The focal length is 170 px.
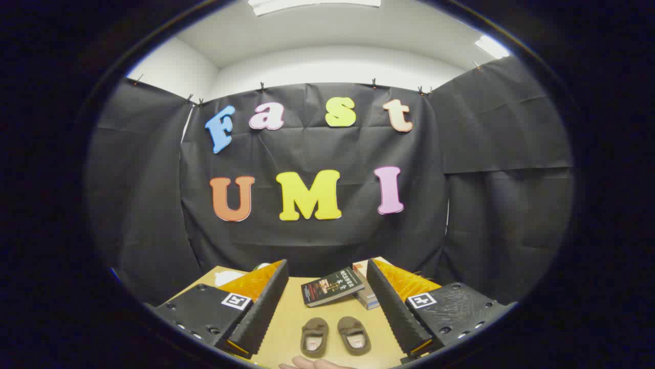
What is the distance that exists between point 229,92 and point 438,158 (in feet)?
5.638

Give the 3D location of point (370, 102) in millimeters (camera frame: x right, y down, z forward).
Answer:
(265, -679, 986)

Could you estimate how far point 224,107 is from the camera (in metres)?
0.921

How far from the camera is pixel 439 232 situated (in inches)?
36.16

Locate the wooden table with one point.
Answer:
(286,318)

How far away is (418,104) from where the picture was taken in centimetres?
96.3

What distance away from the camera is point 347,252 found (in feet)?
2.959

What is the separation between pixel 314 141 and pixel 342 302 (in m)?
0.982

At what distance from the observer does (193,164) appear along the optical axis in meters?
0.860

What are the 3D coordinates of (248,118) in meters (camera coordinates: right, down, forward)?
(-0.571, -0.543, 0.931)

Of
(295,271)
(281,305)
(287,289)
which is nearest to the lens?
(281,305)

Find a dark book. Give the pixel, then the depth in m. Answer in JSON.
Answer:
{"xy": [332, 286], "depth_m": 0.577}

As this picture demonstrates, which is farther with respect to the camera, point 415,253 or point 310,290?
point 415,253

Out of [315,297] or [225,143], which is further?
[225,143]

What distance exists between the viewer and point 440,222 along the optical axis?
0.923 metres

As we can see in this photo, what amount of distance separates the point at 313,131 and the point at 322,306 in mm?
1060

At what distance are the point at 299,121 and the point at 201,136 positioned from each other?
78.6 centimetres

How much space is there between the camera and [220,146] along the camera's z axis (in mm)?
907

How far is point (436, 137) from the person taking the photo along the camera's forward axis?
0.947 m
